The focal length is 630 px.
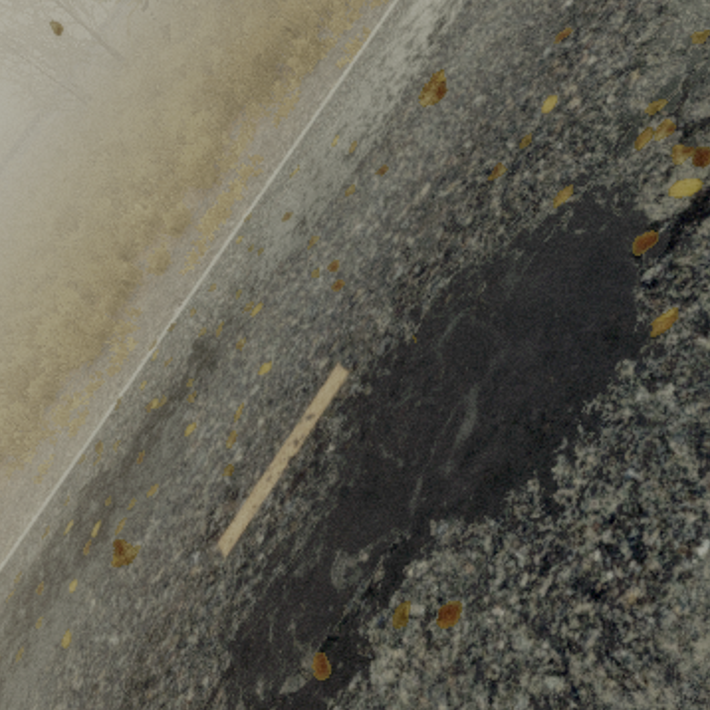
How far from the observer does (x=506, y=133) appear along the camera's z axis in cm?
444

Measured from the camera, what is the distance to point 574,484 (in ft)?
9.55

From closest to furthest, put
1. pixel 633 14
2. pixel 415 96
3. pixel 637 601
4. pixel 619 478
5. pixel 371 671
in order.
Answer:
pixel 637 601
pixel 619 478
pixel 371 671
pixel 633 14
pixel 415 96

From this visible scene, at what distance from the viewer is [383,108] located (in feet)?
20.1

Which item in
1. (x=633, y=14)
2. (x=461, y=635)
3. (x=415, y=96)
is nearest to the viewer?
(x=461, y=635)

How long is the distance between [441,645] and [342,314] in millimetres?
2516

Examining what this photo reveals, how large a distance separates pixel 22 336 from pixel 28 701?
7973 millimetres

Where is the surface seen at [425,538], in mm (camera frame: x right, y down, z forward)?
(372, 941, 3342)

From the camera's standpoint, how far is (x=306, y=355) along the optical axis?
4.92m

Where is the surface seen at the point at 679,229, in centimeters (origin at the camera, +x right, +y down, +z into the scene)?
(164, -64, 311)

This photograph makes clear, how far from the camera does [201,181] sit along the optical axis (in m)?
9.31

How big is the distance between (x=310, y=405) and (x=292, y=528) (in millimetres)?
876

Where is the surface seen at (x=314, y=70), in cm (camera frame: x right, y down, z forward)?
(-57, -407, 882)

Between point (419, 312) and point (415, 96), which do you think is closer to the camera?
point (419, 312)

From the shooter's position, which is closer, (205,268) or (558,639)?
(558,639)

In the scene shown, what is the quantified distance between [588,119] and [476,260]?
3.75 feet

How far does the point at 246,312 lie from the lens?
19.9ft

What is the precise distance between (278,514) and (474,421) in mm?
1555

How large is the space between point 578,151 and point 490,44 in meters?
1.94

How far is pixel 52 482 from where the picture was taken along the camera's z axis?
26.6ft

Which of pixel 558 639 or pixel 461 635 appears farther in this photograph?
pixel 461 635

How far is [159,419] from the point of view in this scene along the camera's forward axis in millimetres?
6302

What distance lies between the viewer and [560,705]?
8.40 feet
